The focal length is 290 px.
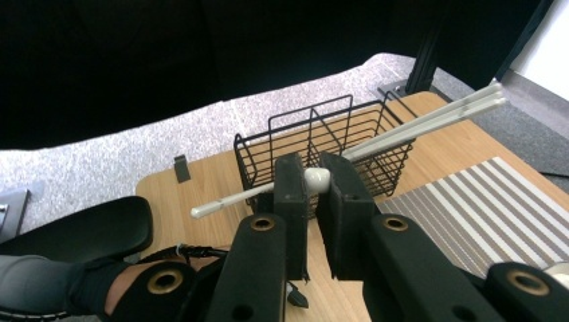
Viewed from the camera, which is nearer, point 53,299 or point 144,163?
point 53,299

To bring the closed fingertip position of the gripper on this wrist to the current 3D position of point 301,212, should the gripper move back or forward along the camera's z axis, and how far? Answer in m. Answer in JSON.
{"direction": "back", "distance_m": 0.036}

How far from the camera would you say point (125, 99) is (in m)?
1.143

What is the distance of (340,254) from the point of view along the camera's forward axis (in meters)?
0.078

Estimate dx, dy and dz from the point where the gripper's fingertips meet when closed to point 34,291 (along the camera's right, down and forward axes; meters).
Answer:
(-0.251, 0.121, 0.169)

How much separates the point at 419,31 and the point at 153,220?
1451 millimetres

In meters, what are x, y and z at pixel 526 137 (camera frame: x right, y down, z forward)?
(1.146, -0.108, 1.365)

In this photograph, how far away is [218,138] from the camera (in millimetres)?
1436

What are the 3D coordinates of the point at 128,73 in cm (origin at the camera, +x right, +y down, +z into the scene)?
(-57.4, -32.2, 106.9)

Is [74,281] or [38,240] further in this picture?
[38,240]

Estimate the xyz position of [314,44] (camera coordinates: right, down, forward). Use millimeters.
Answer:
(141, -530, 1335)

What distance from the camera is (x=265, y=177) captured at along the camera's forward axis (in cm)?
46.0

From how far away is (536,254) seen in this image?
368 mm

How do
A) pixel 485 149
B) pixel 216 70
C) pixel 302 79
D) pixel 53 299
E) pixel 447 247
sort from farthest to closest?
1. pixel 302 79
2. pixel 216 70
3. pixel 485 149
4. pixel 447 247
5. pixel 53 299

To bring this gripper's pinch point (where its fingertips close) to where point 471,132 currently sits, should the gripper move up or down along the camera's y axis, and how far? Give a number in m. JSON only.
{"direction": "up", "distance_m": 0.057}

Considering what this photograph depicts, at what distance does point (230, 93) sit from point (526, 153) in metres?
1.362

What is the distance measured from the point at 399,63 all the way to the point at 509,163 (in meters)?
1.531

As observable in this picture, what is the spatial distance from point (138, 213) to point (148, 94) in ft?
2.950

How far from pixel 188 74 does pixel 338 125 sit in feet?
2.794

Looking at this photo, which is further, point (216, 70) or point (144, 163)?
point (144, 163)

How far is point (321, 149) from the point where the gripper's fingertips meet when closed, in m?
0.400

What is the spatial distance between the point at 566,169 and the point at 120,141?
80.16 inches

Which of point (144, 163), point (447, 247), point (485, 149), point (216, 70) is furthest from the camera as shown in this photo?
point (144, 163)

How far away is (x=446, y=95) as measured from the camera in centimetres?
158.9

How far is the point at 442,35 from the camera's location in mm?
1307

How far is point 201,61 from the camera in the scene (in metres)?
1.165

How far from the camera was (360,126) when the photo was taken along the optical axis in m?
0.537
